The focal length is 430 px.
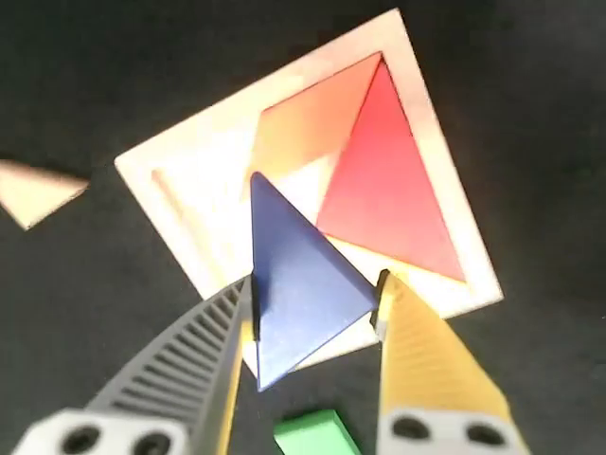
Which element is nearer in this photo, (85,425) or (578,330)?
(85,425)

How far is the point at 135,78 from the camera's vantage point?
16.9 centimetres

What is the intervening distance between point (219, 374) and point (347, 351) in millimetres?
136

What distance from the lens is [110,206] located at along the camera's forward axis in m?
0.194

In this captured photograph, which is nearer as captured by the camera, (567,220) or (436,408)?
(436,408)

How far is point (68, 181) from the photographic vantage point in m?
0.188

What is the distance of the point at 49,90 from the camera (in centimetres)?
17.5

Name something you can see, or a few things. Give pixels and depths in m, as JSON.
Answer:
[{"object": "red triangle", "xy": [388, 189], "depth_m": 0.172}, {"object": "tan triangle", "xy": [34, 189], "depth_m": 0.187}, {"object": "dark blue triangle", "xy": [298, 284], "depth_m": 0.121}, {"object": "tray", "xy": [256, 102], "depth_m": 0.164}]

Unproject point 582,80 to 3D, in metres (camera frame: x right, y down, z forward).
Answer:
(0.104, -0.051, 0.154)

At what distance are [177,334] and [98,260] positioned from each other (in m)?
0.125

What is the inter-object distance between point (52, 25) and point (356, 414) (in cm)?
22.8

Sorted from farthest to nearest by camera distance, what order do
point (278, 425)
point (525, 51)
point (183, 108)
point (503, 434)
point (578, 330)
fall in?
point (278, 425), point (578, 330), point (183, 108), point (525, 51), point (503, 434)

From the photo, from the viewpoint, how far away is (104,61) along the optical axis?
0.167 meters

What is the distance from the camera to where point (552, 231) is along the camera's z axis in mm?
178

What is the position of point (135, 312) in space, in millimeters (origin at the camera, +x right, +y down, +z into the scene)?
(-79, 46, 218)

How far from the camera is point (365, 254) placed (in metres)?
0.184

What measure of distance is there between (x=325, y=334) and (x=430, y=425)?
52 mm

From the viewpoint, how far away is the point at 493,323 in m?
0.199
